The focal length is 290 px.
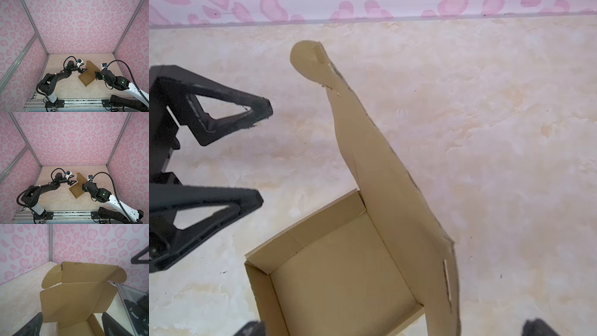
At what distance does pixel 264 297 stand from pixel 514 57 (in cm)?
51.1

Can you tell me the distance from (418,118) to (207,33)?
51.6 centimetres

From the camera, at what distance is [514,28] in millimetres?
522

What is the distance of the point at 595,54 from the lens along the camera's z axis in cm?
46.4

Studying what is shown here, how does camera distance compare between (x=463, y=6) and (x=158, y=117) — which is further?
(x=463, y=6)

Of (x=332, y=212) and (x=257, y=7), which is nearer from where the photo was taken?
(x=332, y=212)

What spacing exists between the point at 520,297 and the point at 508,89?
11.66 inches

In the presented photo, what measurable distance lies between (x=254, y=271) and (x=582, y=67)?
1.851 feet

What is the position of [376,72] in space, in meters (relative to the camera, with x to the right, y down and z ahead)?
(0.007, -0.160, 0.525)

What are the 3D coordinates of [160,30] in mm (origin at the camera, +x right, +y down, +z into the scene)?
(-474, -291, 694)

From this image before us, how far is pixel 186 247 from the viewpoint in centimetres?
20.2

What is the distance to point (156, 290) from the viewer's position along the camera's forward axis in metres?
0.41

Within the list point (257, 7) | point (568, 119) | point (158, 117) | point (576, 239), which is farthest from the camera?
point (257, 7)

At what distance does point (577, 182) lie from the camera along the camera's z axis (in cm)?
37.3

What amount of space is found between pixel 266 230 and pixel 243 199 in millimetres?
244

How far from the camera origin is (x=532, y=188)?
38.0 cm

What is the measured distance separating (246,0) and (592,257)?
751 millimetres

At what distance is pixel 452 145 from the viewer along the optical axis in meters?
0.43

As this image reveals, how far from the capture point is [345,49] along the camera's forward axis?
0.57 metres

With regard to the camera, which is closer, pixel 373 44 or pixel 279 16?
pixel 373 44

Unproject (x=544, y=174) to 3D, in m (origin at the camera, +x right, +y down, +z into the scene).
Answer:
(0.238, 0.009, 0.386)

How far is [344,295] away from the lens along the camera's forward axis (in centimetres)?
36.1

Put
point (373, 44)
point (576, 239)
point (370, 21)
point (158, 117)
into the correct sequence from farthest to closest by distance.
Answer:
point (370, 21), point (373, 44), point (576, 239), point (158, 117)
